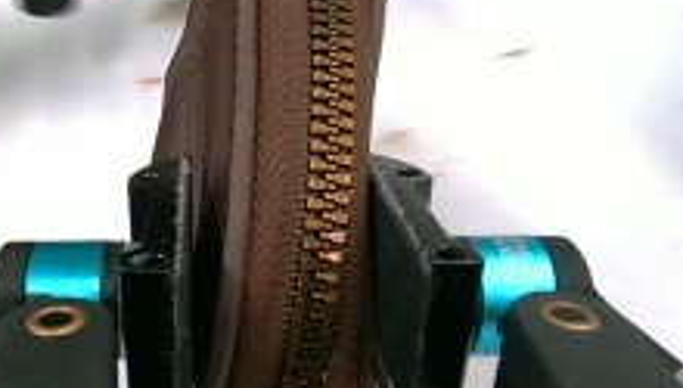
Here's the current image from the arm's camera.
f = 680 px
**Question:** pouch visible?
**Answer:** Yes.

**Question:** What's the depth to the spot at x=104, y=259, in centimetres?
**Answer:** 8.4 cm.

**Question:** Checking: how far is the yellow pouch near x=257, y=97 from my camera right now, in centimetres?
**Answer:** Not found.

